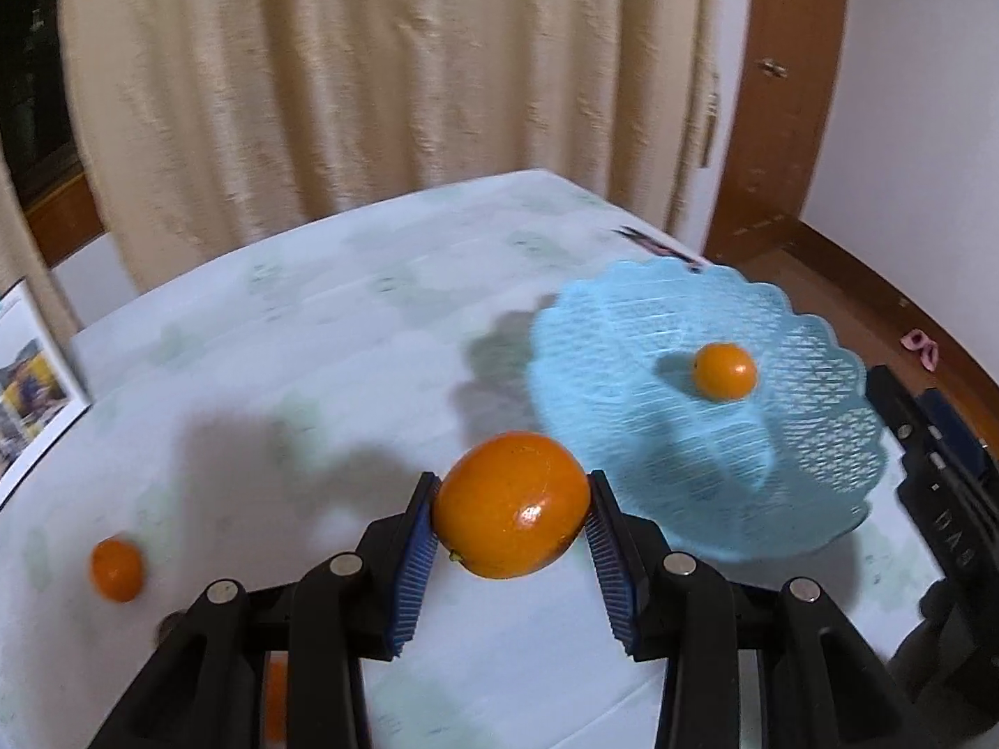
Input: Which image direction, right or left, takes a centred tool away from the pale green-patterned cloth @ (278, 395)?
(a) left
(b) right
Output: b
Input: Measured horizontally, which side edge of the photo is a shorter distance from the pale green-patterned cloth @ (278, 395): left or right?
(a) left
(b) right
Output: a
